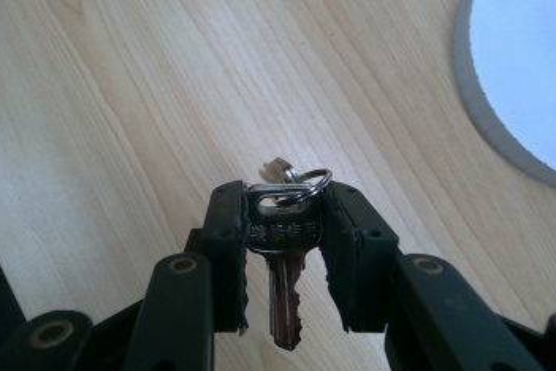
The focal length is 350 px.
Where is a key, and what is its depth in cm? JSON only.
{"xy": [285, 233], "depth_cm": 10.0}
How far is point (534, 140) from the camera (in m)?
0.188
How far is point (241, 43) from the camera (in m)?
0.201
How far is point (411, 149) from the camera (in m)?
0.198
